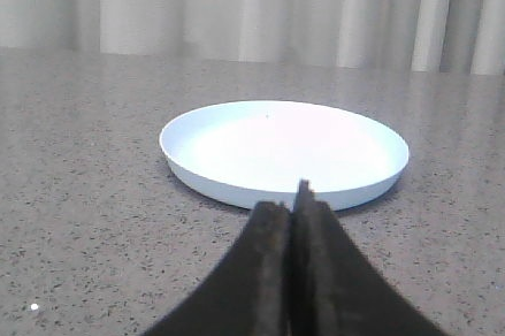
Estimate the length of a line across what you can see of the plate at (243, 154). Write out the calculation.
True span ≈ 17.3 cm
Edges: (163, 151), (407, 158)
Span in the image = √((407 − 163)² + (158 − 151)²) = 244 px
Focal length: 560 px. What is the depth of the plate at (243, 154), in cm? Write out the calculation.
Distance = focal length × true span ÷ span in the image = 560 × 17.3 ÷ 244 = 39.7 cm
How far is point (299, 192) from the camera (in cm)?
12.7
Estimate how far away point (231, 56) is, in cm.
75.5
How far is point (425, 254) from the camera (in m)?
0.315
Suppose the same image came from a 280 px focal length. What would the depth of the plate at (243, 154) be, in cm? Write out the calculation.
Distance = focal length × true span ÷ span in the image = 280 × 17.3 ÷ 244 = 19.9 cm
